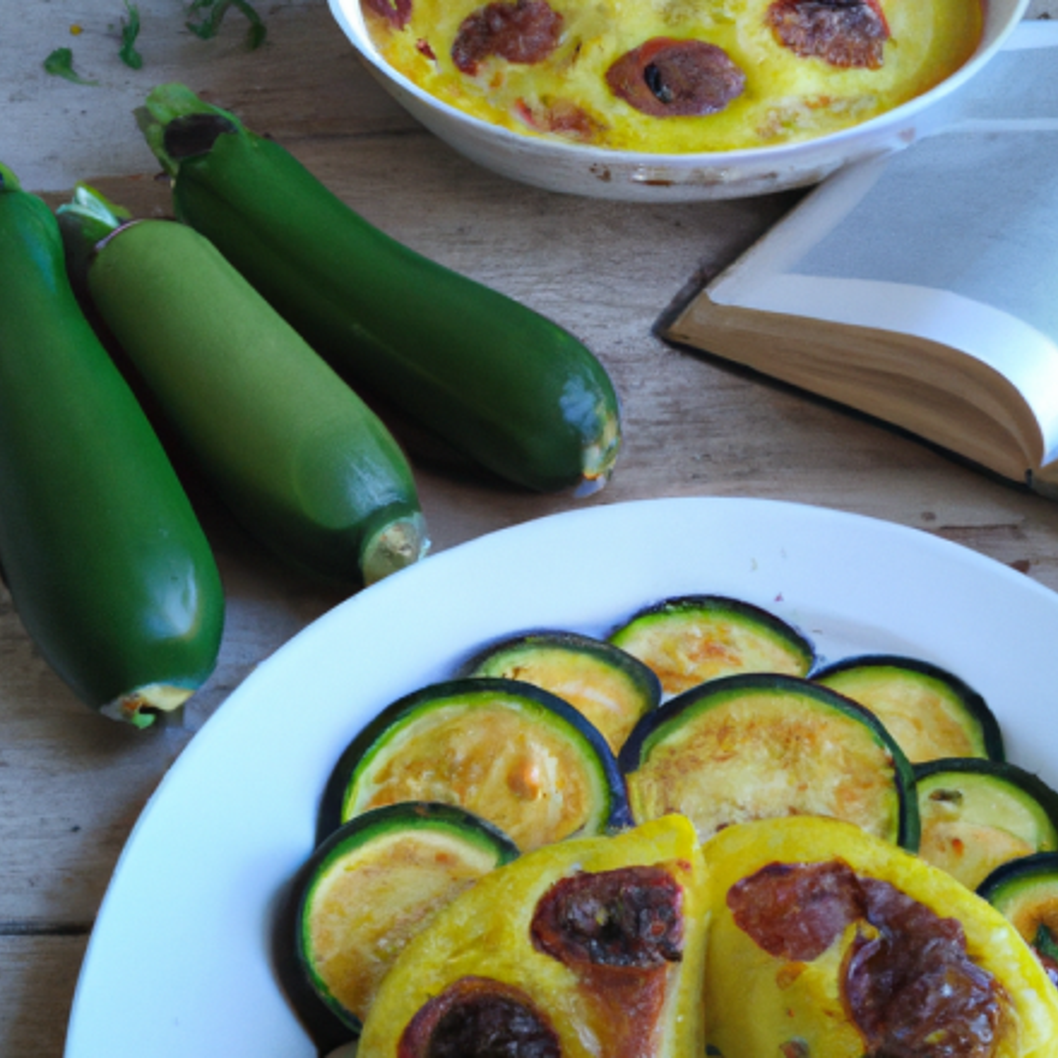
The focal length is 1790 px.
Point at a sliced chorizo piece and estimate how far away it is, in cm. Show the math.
Pixel: (611, 919)
Endpoints: (532, 924), (681, 914)
Size in pixels = √((681 − 532)² + (924 − 914)²) = 149 px
True size ≈ 2.8 cm
Distance = focal length × true size ÷ size in pixels = 1790 × 2.8 ÷ 149 = 33.6 cm
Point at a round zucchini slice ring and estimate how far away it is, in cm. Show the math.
Pixel: (484, 763)
Endpoints: (342, 753), (619, 773)
Size in pixels = √((619 − 342)² + (773 − 753)²) = 278 px
True size ≈ 6.0 cm
Distance = focal length × true size ÷ size in pixels = 1790 × 6.0 ÷ 278 = 38.6 cm
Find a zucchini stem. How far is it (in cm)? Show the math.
Pixel: (188, 123)
Endpoints: (135, 119), (244, 128)
Size in pixels = √((244 − 135)² + (128 − 119)²) = 109 px
True size ≈ 3.0 cm
Distance = focal length × true size ÷ size in pixels = 1790 × 3.0 ÷ 109 = 49.3 cm
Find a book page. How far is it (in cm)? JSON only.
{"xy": [1054, 203], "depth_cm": 48.2}
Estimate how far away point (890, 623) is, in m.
0.420
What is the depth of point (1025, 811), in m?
0.388
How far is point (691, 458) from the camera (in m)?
0.479
